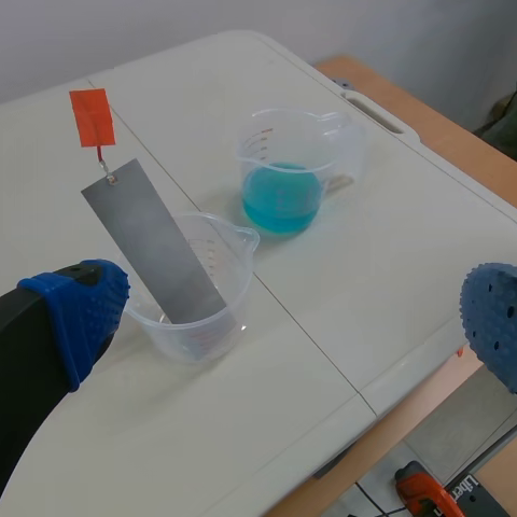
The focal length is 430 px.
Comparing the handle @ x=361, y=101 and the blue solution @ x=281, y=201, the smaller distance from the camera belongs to the blue solution.
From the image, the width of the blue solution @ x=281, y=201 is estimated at 7.2 centimeters.
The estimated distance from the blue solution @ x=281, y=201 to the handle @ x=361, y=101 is 27.3 centimeters.
